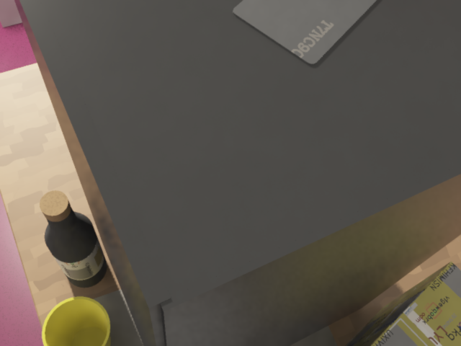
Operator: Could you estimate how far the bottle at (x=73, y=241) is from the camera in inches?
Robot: Approximately 24.2 inches
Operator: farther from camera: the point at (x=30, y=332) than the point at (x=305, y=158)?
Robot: Yep
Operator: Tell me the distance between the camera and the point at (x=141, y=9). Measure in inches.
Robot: Approximately 10.7 inches
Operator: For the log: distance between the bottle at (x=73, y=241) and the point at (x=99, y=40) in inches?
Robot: Approximately 15.8 inches
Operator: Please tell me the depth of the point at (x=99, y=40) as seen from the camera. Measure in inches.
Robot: Approximately 10.3 inches
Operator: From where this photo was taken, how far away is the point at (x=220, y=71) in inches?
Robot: Approximately 10.2 inches
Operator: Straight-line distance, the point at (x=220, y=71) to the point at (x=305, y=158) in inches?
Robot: Approximately 2.4 inches
